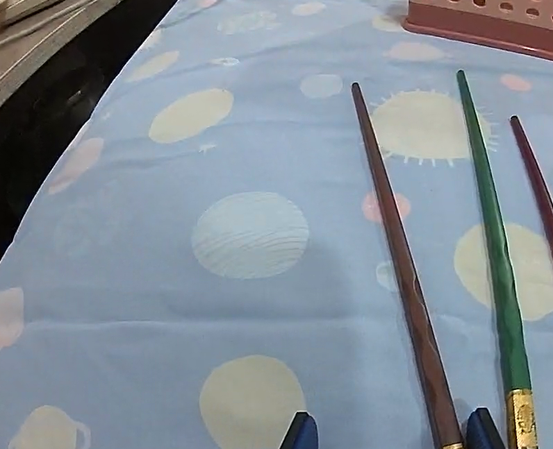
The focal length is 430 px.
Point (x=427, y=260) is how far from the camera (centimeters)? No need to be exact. roughly 15 cm
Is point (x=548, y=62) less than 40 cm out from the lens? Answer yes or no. yes
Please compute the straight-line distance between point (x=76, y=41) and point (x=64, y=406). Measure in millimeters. roughly 468 mm
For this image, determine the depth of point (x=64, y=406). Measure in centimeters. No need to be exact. roughly 14 cm
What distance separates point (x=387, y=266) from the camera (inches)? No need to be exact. roughly 6 in
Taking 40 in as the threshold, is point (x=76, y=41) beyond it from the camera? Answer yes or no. no
